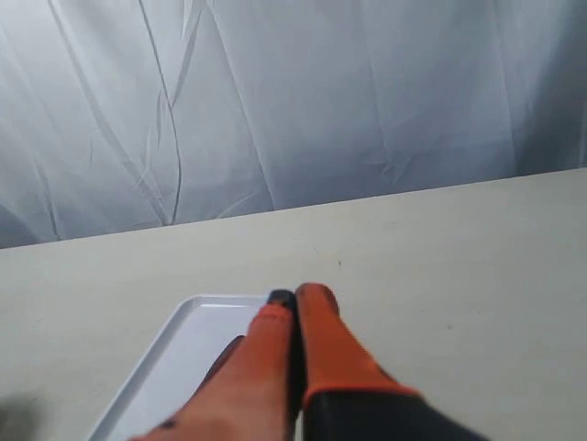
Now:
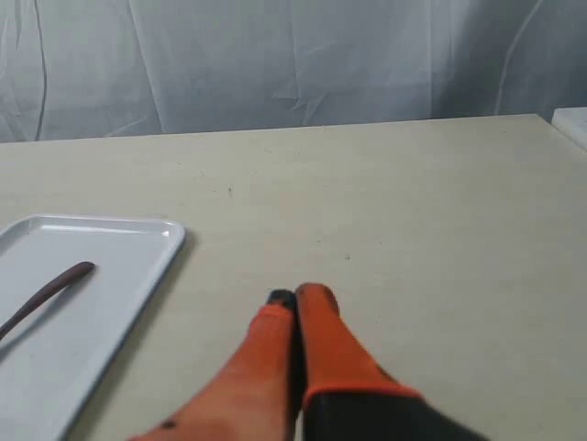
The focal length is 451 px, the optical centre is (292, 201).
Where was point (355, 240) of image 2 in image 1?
[452, 308]
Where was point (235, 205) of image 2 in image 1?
[345, 277]
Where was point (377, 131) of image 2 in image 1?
[463, 193]
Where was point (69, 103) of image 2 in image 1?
[198, 185]
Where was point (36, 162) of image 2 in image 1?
[184, 243]
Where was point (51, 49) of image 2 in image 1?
[184, 146]
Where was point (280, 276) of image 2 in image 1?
[391, 343]
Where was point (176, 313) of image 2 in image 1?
hidden
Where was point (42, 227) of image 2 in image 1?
[202, 305]
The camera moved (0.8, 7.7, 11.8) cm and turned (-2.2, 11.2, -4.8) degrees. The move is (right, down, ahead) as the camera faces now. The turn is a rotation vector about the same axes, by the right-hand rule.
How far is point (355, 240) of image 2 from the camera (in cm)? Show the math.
In image 1: (452, 308)
Lens distortion: small
Without the rotation = (452, 308) rotated by (2.2, -11.2, 4.8) degrees = (349, 294)
Shift in y = 294 - 240 = 54 px
Pixels from centre = 294 - 201 = 93 px
Depth = (focal length * move down - pixels from centre * move ahead) / shift = (451 * 7.7 - 93 * 11.8) / 54 = (3472.7 - 1097.4) / 54 = 2375.3 / 54 = 44.0 cm
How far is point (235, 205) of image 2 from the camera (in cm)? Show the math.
In image 1: (345, 277)
Lens distortion: small
Without the rotation = (345, 277) rotated by (2.2, -11.2, 4.8) degrees = (251, 260)
Shift in y = 260 - 205 = 55 px
Pixels from centre = 260 - 201 = 59 px
Depth = (focal length * move down - pixels from centre * move ahead) / shift = (451 * 7.7 - 59 * 11.8) / 55 = (3472.7 - 696.2) / 55 = 2776.5 / 55 = 50.5 cm
